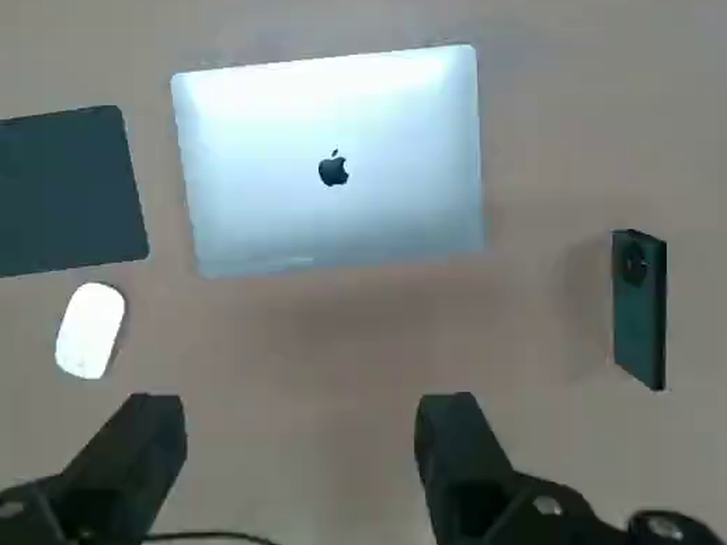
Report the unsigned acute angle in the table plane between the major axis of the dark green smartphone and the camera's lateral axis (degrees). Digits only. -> 83
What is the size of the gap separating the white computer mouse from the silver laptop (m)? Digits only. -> 0.089
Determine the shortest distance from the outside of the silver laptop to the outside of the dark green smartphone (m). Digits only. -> 0.136
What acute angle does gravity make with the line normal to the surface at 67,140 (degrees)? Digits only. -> 0
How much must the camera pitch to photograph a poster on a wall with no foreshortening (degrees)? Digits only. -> 75
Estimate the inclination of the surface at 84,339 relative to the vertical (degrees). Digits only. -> 89
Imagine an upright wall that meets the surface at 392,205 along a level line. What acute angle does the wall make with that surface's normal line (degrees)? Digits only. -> 1
